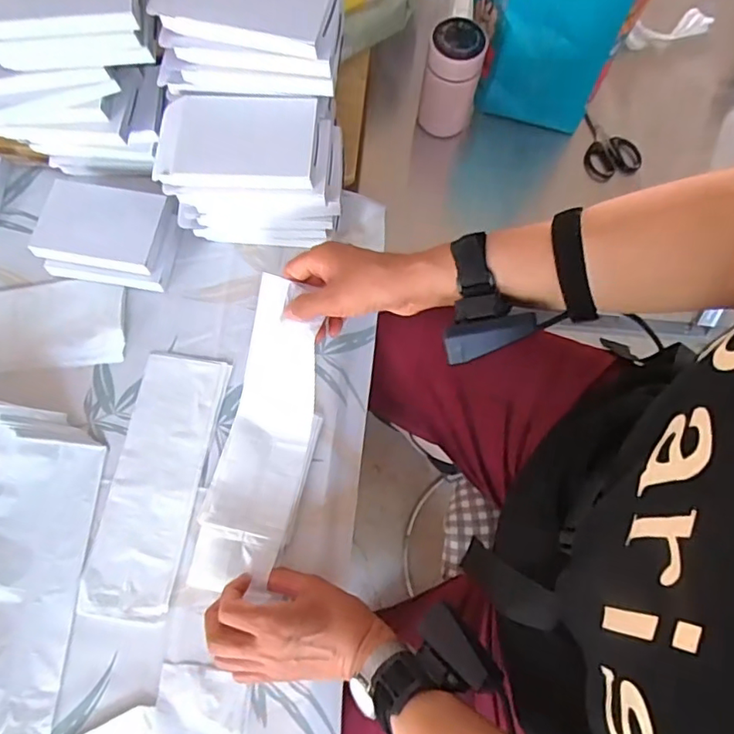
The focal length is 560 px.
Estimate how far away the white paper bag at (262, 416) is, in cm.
53.3
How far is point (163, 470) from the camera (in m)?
0.54
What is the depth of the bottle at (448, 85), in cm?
67.5
